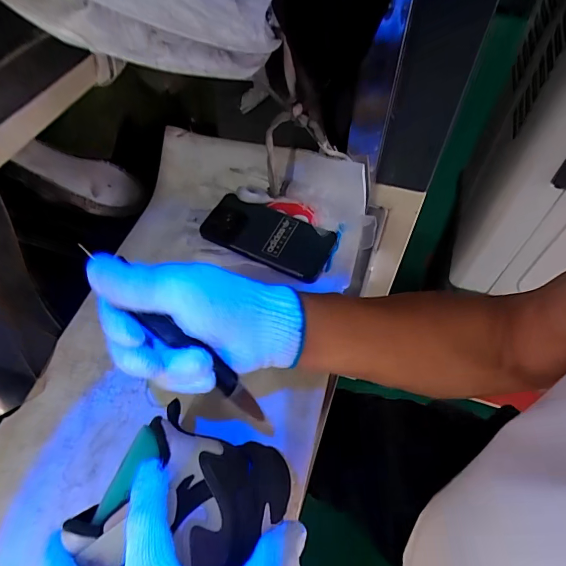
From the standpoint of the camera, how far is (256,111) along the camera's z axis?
19.36 inches

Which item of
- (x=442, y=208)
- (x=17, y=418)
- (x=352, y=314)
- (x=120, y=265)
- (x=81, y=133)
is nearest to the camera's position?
(x=120, y=265)

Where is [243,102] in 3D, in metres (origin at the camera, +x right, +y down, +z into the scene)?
(-0.048, -0.219, 0.481)

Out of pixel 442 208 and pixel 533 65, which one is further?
pixel 442 208

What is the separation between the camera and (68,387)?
0.409m

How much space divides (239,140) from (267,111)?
0.299ft

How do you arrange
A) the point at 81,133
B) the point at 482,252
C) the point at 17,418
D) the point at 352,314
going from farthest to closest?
1. the point at 482,252
2. the point at 81,133
3. the point at 17,418
4. the point at 352,314

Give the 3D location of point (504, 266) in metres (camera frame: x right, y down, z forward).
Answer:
(0.387, -0.029, 0.694)

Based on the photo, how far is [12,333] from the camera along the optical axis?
0.379 m

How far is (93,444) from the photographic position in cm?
37.9

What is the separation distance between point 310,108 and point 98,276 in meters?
0.276

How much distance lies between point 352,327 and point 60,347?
1.036 feet

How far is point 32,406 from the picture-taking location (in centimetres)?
40.0

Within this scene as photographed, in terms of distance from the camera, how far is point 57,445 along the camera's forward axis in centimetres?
38.0

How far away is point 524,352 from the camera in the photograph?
33.1cm

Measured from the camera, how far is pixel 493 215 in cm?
66.2

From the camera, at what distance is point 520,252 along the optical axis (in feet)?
2.163

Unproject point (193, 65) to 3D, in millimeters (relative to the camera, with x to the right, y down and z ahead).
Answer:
(-63, -153, 279)

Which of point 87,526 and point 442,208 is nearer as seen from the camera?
point 87,526

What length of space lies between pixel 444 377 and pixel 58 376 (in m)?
0.381

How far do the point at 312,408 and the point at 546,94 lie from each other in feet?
1.606

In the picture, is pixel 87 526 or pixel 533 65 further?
pixel 533 65

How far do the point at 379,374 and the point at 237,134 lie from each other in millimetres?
389
